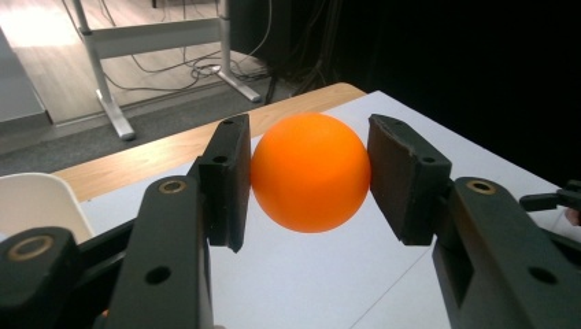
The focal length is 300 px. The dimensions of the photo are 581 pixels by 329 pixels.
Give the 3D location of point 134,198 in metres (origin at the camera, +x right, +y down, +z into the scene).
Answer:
(-0.196, 0.042, 0.374)

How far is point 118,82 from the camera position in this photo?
193.9 cm

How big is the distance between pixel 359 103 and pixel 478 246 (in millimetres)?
604

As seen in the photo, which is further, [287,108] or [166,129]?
[166,129]

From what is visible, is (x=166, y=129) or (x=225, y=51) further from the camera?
(x=225, y=51)

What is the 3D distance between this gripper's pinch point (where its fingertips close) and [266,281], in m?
0.241

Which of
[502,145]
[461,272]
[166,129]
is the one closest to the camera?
[461,272]

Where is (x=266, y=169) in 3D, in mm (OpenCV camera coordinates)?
(-8, 1, 100)

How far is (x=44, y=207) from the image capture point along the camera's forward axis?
207mm

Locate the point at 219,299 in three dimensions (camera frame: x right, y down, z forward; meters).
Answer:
(-0.069, 0.132, 0.291)

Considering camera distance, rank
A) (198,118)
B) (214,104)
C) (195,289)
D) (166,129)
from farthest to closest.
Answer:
(214,104), (198,118), (166,129), (195,289)

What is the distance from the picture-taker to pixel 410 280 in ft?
1.091

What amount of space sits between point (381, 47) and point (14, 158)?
178.7 cm

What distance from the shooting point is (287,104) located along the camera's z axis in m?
0.641

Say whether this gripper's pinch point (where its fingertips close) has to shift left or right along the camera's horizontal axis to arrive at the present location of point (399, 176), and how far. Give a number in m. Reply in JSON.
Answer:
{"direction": "right", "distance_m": 0.028}

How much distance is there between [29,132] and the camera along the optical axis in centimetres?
147.2

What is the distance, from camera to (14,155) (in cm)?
134.1

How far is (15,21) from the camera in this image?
98.75 inches

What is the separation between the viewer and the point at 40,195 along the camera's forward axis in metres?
0.201

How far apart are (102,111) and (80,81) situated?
43.0 centimetres

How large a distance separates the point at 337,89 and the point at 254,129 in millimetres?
277

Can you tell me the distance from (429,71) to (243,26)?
124.3 centimetres

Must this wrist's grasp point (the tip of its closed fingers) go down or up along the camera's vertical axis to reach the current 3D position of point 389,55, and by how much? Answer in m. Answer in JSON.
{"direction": "up", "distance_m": 0.528}

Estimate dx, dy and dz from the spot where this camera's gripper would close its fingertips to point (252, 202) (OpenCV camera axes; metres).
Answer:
(-0.054, 0.054, 0.284)

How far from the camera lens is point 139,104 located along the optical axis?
177.9cm

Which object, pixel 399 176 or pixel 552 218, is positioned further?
pixel 552 218

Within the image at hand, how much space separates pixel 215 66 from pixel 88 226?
229.8 cm
